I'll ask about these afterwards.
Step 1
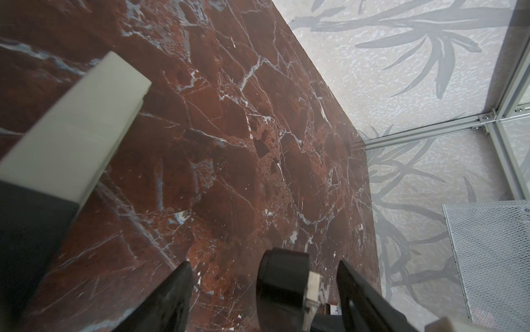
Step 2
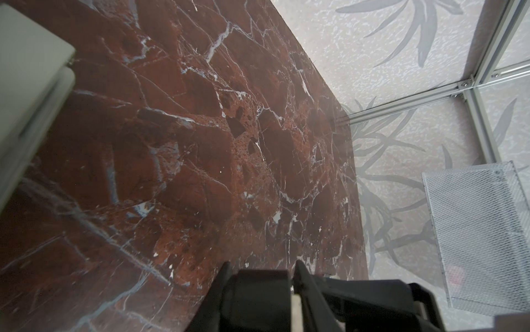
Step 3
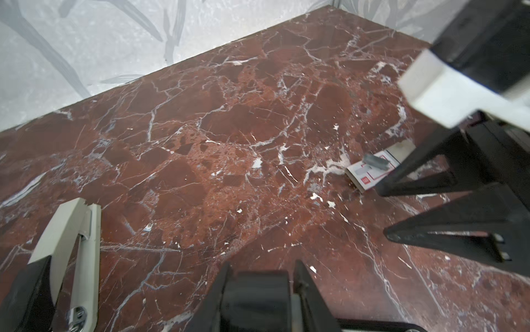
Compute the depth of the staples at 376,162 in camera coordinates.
272 mm
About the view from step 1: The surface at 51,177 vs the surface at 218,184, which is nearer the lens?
The surface at 51,177
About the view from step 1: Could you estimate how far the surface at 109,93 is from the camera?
93 mm
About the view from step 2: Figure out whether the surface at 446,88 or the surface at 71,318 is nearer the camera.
The surface at 71,318
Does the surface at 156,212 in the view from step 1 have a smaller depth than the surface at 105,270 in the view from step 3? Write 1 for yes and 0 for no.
1
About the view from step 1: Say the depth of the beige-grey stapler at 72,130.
75 mm
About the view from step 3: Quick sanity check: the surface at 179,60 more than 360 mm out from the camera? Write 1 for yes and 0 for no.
1
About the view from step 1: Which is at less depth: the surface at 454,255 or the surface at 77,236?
The surface at 77,236
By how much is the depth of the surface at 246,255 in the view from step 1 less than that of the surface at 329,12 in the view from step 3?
410 mm
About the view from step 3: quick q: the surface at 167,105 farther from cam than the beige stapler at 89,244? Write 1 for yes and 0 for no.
1
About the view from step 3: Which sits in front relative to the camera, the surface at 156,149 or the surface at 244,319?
The surface at 244,319
